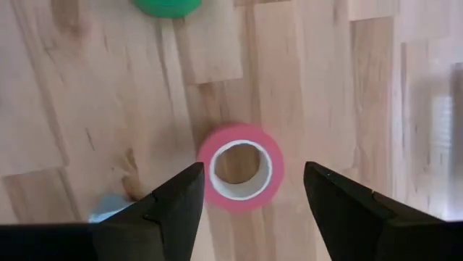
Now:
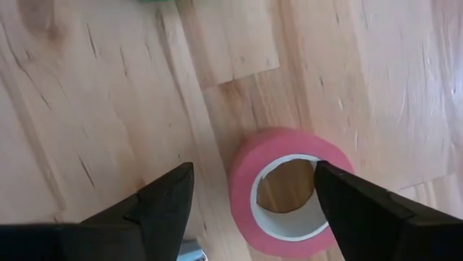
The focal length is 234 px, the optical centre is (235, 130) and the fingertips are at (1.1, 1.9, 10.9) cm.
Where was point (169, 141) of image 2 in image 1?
[155, 122]
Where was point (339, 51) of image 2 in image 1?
[286, 72]
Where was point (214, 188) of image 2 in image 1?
[184, 158]
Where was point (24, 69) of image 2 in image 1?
[49, 53]
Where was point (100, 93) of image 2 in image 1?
[107, 80]
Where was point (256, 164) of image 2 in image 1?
[216, 142]
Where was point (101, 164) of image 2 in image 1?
[102, 134]
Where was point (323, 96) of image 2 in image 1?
[272, 103]
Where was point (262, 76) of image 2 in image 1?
[229, 82]
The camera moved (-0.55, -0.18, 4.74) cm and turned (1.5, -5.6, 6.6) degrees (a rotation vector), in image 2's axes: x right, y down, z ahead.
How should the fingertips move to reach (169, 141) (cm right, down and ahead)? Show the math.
Match in image 1: (155, 122)
Lens distortion: small, but the shift is too small to rely on once the turn is undone
Depth by eye ~ 12.5 cm
Right of the camera = (x - centre x) * depth / focal length = (169 - 235) * 12.5 / 234 = -3.5 cm
Down from the camera = (y - centre y) * depth / focal length = (141 - 130) * 12.5 / 234 = 0.6 cm
Offset = (right, down, depth) - fingertips = (-3.5, 0.6, 12.5) - (1.1, 1.9, 10.9) = (-4.6, -1.3, 1.6) cm
Is that point where the fingertips would close? no
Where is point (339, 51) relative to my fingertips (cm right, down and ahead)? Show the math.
Match in image 1: (286, 72)
Lens distortion: small
Corrected for the turn = (286, 72) rotated by (-1.5, 5.6, -6.6) degrees = (303, 70)
Shift in x = 303 - 339 = -36 px
Pixels from centre = 303 - 235 = 68 px
Depth = (focal length * move right - pixels from centre * move ahead) / shift = (234 * (-0.55) - 68 * 4.74) / (-36) = (-128.7 - 322.32) / (-36) = -451.02 / (-36) = 12.5 cm
Right of the camera = (x - centre x) * depth / focal length = (339 - 235) * 12.5 / 234 = 5.6 cm
Down from the camera = (y - centre y) * depth / focal length = (51 - 130) * 12.5 / 234 = -4.2 cm
Offset = (right, down, depth) - fingertips = (5.6, -4.2, 12.5) - (1.1, 1.9, 10.9) = (4.5, -6.1, 1.6) cm
Is that point where the fingertips would close? no
